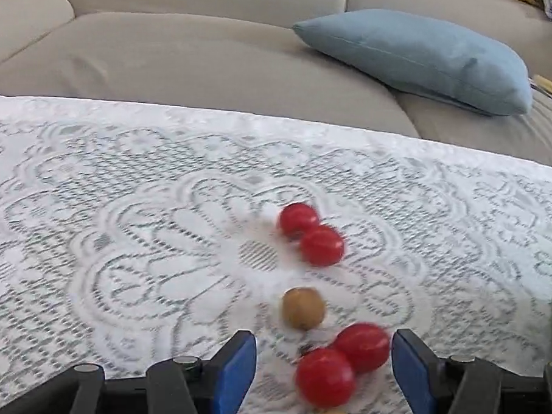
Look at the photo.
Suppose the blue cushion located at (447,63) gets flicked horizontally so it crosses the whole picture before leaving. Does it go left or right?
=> left
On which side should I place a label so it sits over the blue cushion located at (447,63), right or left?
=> right
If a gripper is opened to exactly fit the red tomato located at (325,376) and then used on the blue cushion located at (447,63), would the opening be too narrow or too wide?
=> too narrow
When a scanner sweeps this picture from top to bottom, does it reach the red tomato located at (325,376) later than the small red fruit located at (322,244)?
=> yes
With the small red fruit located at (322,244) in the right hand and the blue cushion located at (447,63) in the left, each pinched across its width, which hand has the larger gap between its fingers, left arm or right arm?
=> left arm
